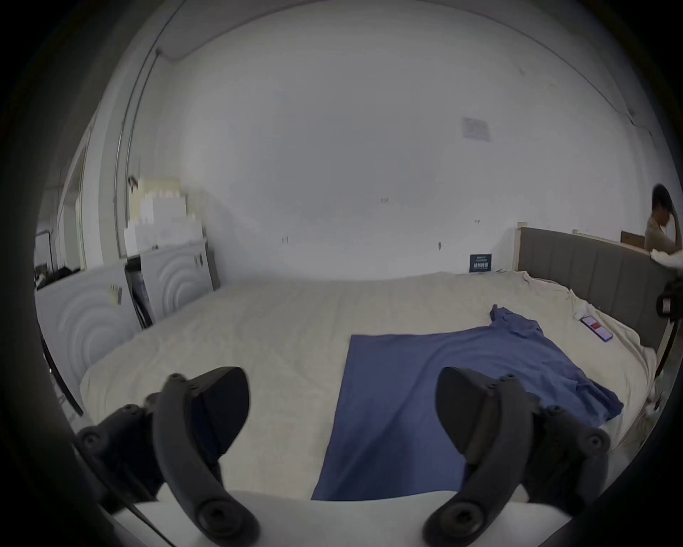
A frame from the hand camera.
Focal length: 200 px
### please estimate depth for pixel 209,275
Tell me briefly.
Close to 124.8 centimeters.

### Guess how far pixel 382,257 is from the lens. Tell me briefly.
The depth is 121.4 centimeters.

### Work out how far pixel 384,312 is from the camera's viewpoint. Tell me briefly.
73.0 centimeters, roughly.

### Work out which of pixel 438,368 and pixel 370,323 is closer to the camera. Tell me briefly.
Pixel 438,368 is in front.

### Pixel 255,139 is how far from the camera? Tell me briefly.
The camera is 110.2 centimeters from pixel 255,139.

